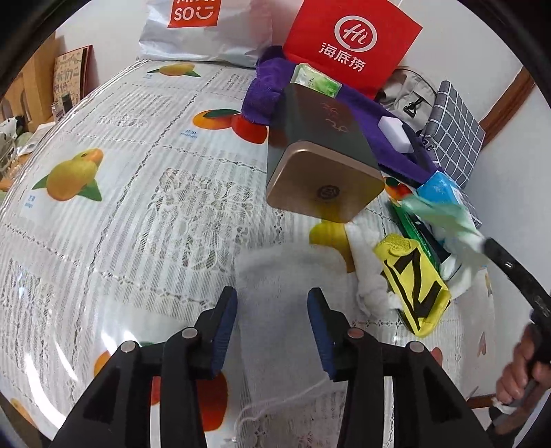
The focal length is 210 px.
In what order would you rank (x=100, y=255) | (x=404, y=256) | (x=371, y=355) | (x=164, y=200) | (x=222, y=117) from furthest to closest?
(x=222, y=117), (x=404, y=256), (x=164, y=200), (x=100, y=255), (x=371, y=355)

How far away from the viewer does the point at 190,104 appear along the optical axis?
0.20 meters

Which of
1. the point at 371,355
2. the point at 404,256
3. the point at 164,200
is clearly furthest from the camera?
the point at 404,256

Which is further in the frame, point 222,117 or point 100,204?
point 222,117

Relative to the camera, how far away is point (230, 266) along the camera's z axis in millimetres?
135

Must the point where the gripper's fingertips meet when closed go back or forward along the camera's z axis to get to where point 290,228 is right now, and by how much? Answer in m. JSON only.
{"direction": "forward", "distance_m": 0.034}

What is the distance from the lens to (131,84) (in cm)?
18.6

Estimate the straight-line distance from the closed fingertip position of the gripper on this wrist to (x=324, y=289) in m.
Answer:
0.04

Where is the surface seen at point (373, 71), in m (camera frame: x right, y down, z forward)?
(0.208, -0.346, 0.295)

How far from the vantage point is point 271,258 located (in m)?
0.15

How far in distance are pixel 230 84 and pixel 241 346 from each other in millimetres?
322

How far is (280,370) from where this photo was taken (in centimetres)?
11.5

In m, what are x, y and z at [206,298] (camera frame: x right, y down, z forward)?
(-0.040, 0.035, 0.121)

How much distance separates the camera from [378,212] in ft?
0.71

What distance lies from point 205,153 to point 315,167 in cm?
10.2

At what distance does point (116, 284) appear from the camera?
0.10 meters

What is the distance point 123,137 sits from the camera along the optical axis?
0.489 feet

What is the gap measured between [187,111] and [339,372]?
25.9cm

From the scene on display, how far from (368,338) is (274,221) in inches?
4.44

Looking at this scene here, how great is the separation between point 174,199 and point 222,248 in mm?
52

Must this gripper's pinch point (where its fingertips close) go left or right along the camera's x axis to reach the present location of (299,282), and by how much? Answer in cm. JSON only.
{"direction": "right", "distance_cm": 1.9}

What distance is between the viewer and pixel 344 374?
62 mm

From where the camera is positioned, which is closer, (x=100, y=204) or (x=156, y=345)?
(x=156, y=345)

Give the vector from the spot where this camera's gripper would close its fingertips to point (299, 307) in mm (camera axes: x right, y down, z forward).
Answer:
(19, 11, 7)

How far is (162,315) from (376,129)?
0.44 meters

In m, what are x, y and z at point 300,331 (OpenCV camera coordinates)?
(0.019, 0.061, 0.131)

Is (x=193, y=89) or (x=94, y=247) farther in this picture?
(x=193, y=89)
